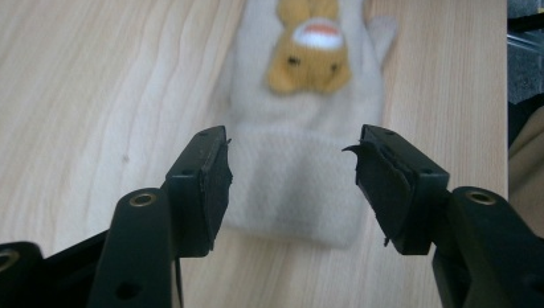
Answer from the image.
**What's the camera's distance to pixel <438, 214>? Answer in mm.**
Around 77mm.

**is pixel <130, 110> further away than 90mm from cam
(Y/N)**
Y.

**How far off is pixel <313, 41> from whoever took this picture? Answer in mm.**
Around 138mm.

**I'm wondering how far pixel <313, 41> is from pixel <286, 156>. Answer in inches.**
Around 2.2in.

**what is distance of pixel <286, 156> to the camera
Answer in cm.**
Around 13.6cm.

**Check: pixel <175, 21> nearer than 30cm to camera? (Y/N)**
Y.

